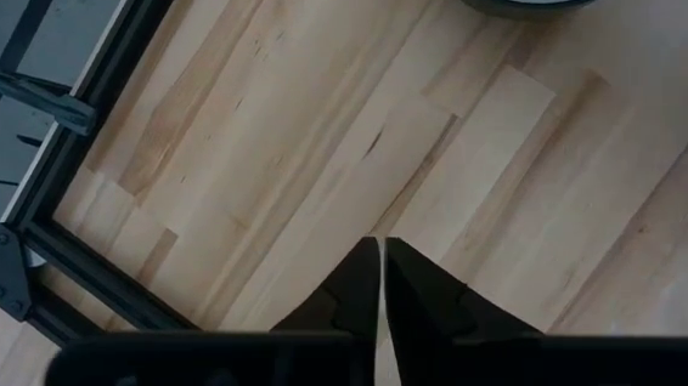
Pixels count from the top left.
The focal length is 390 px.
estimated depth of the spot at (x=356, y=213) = 303 millimeters
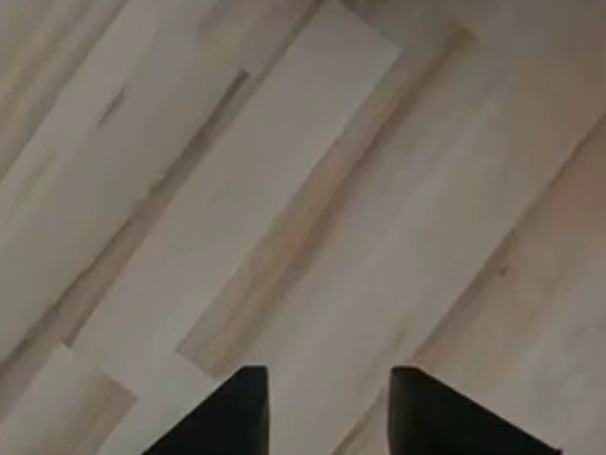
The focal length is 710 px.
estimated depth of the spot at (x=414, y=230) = 342 millimeters
